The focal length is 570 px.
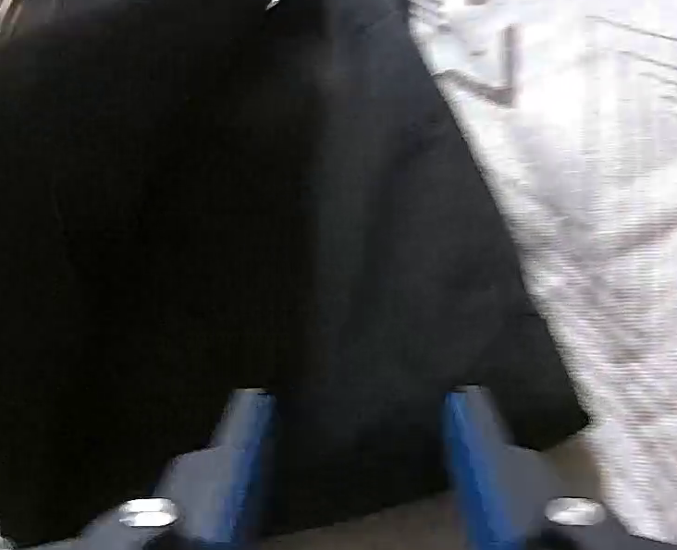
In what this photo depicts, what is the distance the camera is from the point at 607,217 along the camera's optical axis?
147mm

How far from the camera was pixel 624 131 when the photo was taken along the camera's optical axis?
0.150 metres

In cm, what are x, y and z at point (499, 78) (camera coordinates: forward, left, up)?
(19.5, -5.9, 7.2)

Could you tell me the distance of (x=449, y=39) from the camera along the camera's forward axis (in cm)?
22.3

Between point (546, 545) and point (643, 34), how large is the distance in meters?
0.158

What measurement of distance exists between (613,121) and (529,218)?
41 millimetres

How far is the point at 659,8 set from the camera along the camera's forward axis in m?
0.151

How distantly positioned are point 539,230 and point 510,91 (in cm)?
5.7

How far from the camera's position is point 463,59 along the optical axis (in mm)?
212

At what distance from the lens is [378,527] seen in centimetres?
16.5

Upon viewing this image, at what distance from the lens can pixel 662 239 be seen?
0.434ft

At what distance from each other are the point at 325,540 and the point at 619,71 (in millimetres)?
181

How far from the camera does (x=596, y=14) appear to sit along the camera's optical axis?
0.559 feet

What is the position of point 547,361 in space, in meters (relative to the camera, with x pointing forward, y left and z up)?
(0.135, -0.052, -0.022)

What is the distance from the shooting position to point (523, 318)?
14.6cm

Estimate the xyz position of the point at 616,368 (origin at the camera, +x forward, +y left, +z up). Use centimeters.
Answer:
(13.3, -7.1, -2.4)

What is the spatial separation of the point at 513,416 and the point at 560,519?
0.183ft
